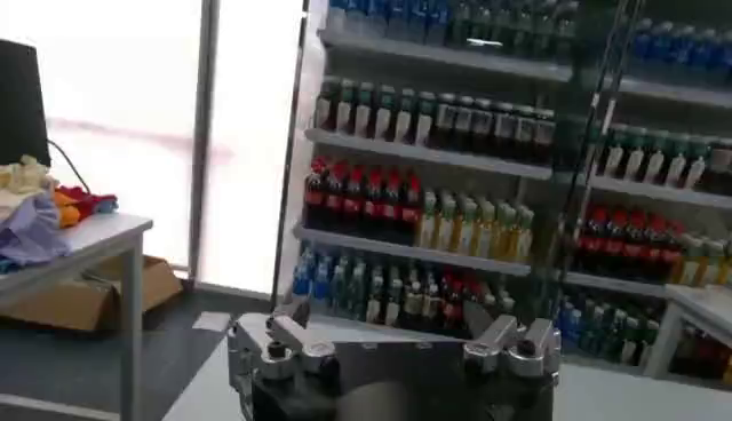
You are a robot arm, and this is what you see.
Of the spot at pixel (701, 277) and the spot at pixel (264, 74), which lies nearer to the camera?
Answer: spot at pixel (701, 277)
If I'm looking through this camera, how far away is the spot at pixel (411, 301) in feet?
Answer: 4.6
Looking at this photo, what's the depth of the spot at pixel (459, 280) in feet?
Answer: 4.8
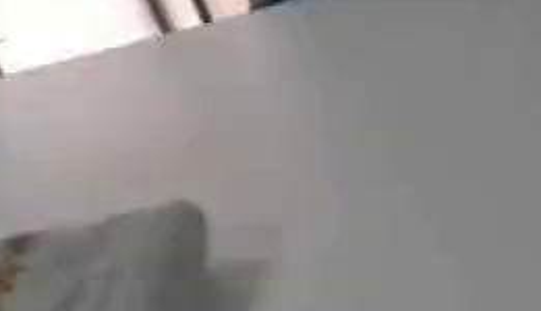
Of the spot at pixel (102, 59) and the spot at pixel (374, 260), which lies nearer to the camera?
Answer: spot at pixel (374, 260)
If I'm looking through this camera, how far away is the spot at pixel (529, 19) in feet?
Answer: 1.3
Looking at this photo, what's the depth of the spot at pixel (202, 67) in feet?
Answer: 1.9
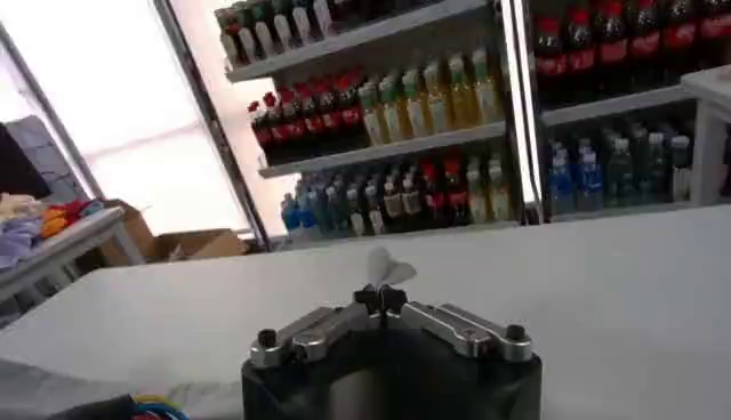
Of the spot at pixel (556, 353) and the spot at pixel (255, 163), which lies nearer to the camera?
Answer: spot at pixel (556, 353)
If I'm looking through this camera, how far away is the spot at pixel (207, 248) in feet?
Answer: 7.1
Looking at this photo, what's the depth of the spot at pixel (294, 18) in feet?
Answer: 3.9
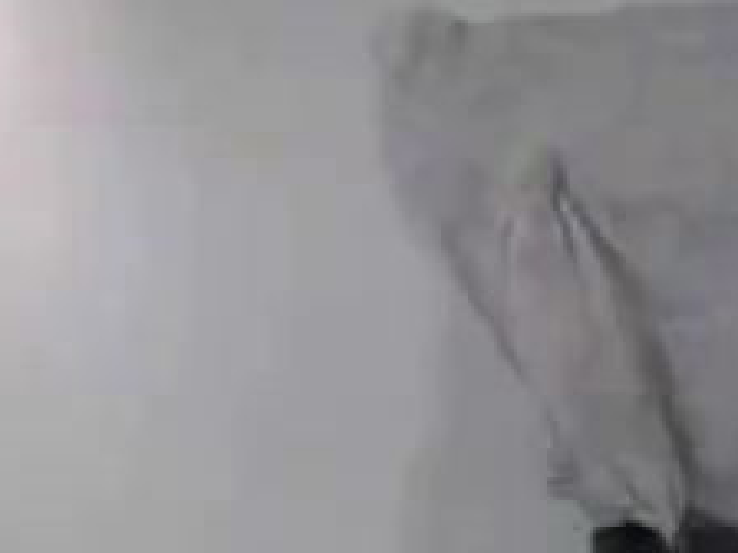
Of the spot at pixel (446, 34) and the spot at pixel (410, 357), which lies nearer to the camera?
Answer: spot at pixel (410, 357)
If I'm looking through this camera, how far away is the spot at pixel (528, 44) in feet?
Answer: 1.4
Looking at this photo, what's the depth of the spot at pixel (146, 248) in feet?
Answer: 1.2
